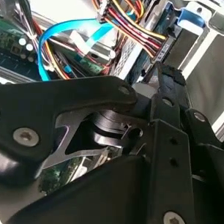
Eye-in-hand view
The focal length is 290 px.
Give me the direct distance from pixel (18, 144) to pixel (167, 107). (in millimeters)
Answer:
That's roughly 68mm.
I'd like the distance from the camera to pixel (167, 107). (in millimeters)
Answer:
Somewhere near 121mm.
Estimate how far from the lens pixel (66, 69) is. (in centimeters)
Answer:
Looks like 32.6cm.
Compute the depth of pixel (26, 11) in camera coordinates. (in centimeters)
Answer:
About 27.1cm from the camera.
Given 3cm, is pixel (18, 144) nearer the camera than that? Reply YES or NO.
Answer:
NO
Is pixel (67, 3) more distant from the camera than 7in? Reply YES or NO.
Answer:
YES
